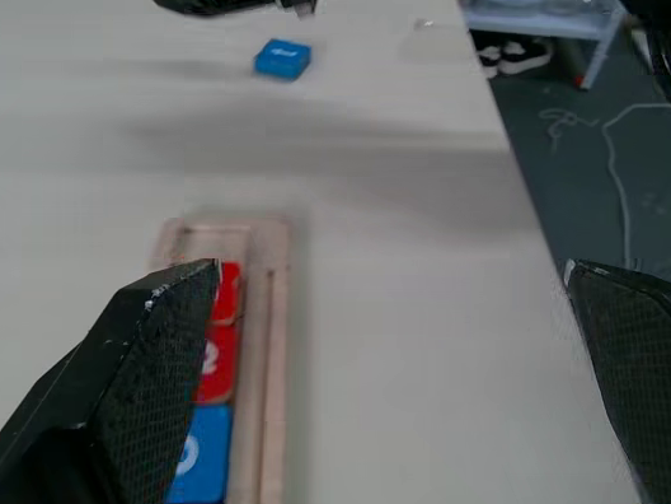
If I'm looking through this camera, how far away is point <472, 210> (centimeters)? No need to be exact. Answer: About 25 cm
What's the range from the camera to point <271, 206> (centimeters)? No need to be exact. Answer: About 24 cm
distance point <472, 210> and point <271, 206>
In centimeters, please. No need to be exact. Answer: About 10 cm
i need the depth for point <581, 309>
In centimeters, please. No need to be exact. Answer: About 9 cm
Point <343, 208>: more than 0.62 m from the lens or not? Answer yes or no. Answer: No
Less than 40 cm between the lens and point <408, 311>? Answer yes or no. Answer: Yes
